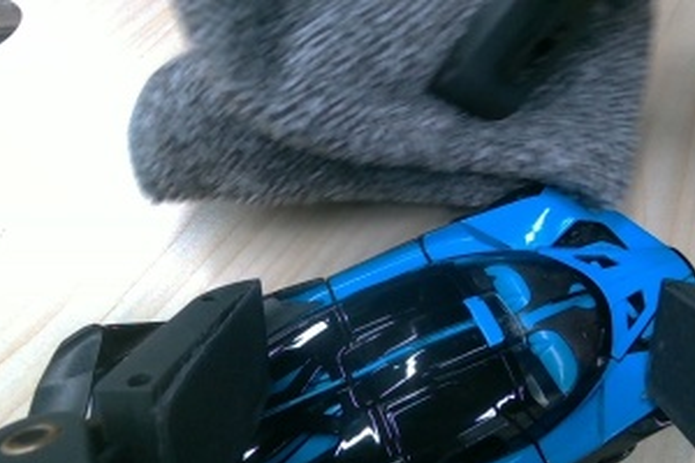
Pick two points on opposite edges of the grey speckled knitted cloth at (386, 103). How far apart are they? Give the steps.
Actual span ~ 13.3 cm
Edge pixels: (137, 103), (638, 103)
Apparent span = 638 - 137 = 501 px
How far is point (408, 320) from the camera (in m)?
0.10
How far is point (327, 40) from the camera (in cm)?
11.5
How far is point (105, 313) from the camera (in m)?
0.14
